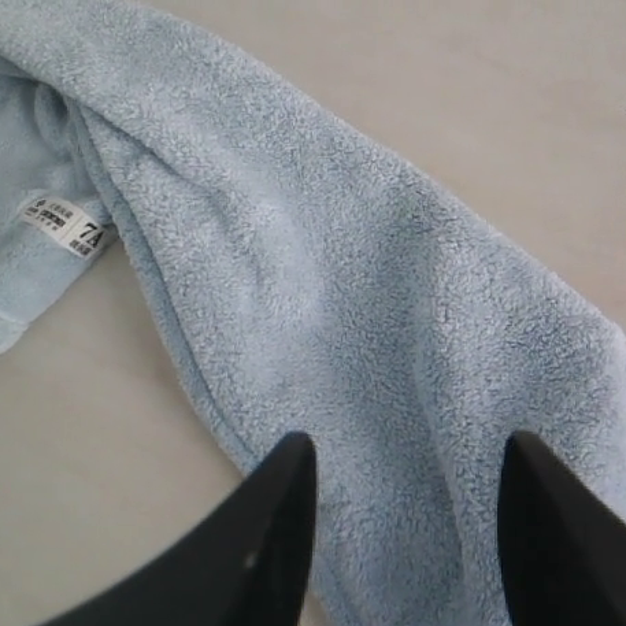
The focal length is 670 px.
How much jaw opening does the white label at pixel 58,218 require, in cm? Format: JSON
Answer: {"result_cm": 2}
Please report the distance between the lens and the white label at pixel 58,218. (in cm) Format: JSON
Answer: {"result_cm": 34}
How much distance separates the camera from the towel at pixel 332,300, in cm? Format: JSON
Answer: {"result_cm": 31}
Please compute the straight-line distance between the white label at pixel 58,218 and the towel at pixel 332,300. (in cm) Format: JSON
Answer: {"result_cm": 15}
